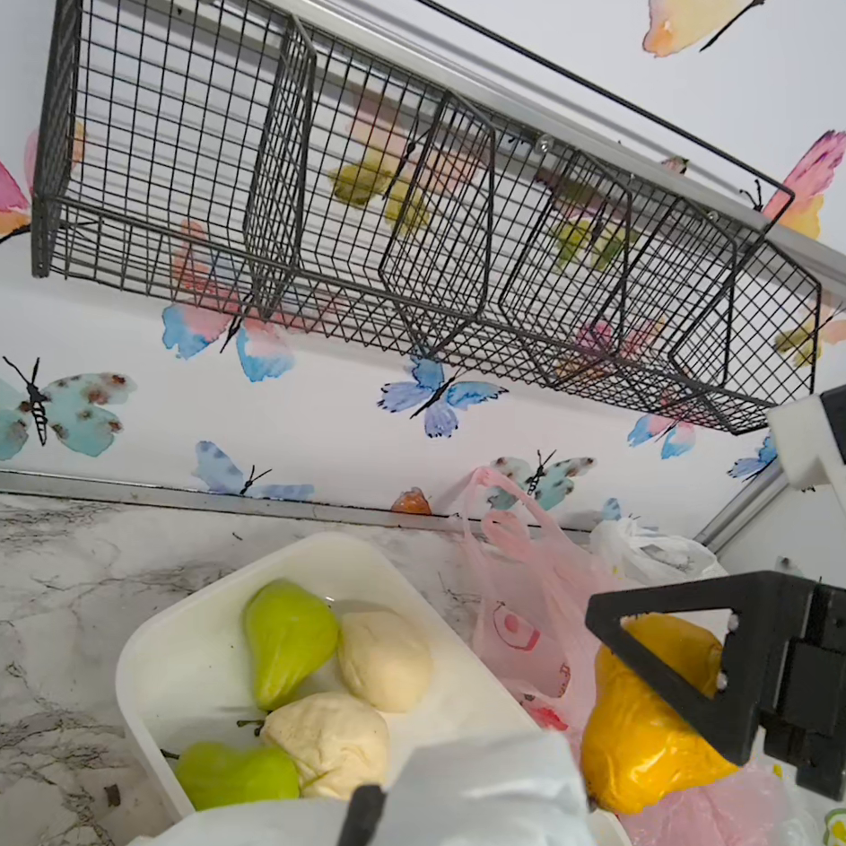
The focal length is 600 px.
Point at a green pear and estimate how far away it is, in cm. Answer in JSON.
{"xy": [290, 622], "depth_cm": 45.8}
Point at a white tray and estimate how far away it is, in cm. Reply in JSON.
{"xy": [182, 682], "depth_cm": 45.9}
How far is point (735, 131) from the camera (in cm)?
49.2
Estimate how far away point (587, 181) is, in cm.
47.9
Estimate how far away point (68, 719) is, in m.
0.41
